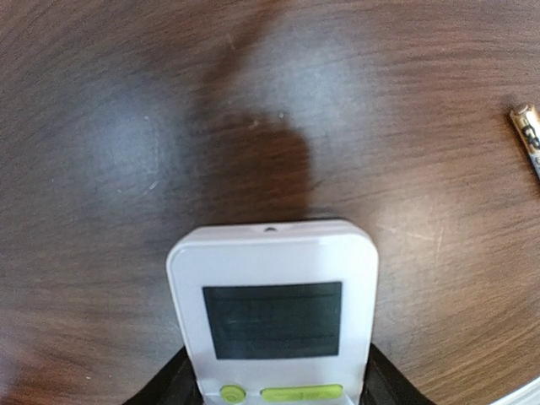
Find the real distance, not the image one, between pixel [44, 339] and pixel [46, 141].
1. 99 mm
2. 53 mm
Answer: 1
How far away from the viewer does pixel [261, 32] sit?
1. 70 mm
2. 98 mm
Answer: 1
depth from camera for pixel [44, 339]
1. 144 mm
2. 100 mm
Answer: 2
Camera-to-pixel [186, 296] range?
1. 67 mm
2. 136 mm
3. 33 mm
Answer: 1
